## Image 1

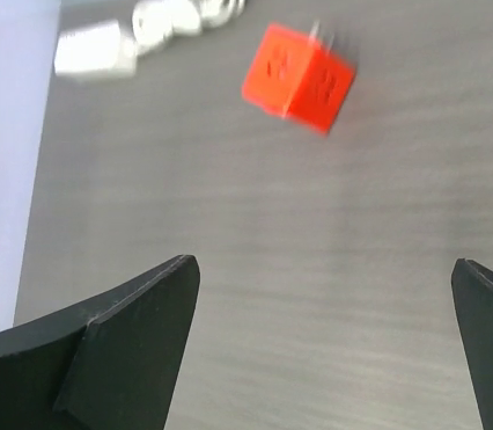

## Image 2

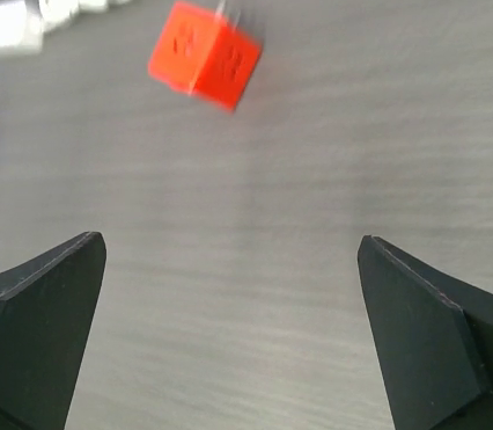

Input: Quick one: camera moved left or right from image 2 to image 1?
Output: left
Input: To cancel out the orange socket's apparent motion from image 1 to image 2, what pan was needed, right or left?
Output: left
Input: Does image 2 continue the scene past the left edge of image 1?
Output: no
